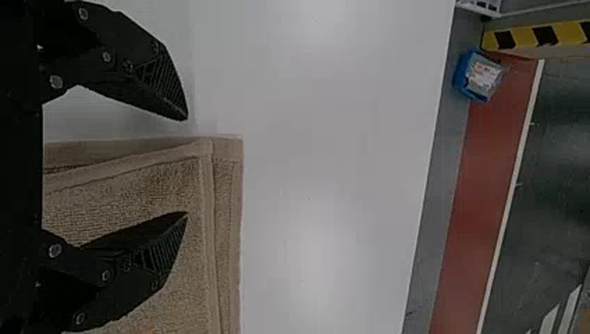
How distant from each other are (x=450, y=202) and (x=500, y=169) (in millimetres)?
679

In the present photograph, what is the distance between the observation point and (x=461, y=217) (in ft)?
6.98

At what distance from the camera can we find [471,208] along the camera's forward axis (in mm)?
2175

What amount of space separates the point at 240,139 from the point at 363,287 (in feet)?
0.80

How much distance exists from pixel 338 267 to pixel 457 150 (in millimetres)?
1859

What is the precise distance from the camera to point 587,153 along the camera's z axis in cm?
346.0

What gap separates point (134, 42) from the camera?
0.441 ft

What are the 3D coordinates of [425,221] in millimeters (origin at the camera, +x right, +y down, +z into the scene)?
(810, 350, 1871)

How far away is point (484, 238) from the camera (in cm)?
243.7

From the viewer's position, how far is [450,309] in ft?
7.79

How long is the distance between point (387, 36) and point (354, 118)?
0.278 feet

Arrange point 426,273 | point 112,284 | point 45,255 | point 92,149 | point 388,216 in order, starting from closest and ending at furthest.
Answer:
1. point 45,255
2. point 112,284
3. point 92,149
4. point 388,216
5. point 426,273

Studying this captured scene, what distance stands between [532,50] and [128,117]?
2.28 m

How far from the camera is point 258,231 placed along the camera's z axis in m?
0.26

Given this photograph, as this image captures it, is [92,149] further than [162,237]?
Yes

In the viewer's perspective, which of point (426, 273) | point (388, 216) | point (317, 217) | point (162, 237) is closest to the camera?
point (162, 237)

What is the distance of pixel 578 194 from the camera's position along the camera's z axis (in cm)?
362.6

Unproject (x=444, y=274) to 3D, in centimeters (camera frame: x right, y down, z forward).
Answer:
(109.0, 79.6, 218.1)

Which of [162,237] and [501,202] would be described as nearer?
[162,237]

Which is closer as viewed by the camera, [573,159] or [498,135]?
[498,135]

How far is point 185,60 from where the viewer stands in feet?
0.65

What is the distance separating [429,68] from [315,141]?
167 millimetres

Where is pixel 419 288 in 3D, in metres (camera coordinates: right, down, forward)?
(0.844, 0.835, 2.031)
